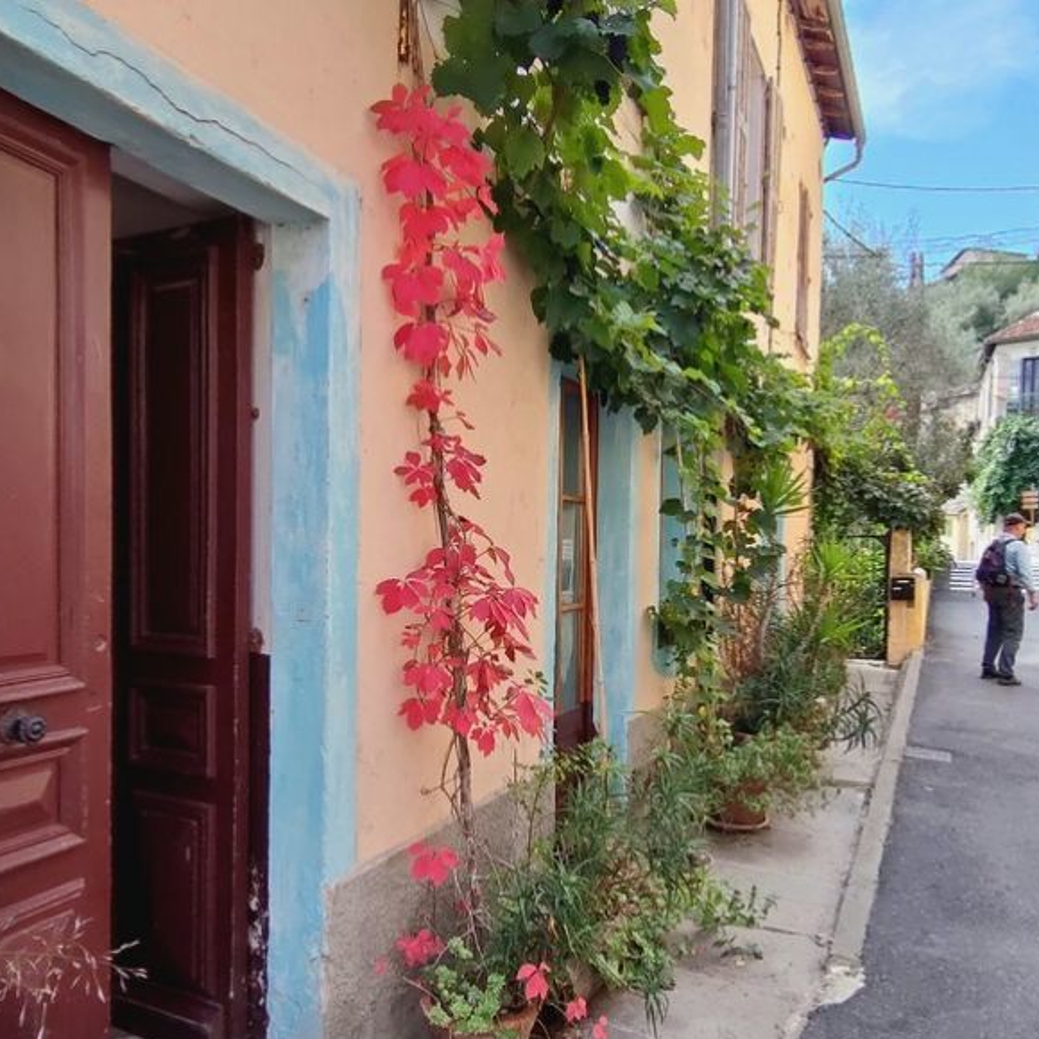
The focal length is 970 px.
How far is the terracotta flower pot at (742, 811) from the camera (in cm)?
533.6
